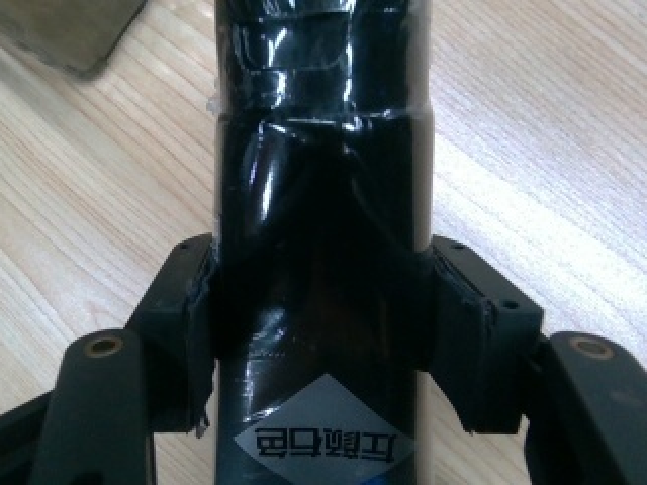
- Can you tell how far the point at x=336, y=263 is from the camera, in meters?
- About 0.077 meters
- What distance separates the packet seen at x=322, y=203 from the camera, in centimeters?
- About 7.5 centimeters
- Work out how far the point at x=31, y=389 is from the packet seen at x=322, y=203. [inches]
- About 6.6 inches
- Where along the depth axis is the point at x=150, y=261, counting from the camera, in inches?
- About 6.5 inches
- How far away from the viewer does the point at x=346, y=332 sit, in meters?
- About 0.079 meters
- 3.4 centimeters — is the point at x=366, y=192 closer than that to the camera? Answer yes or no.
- No
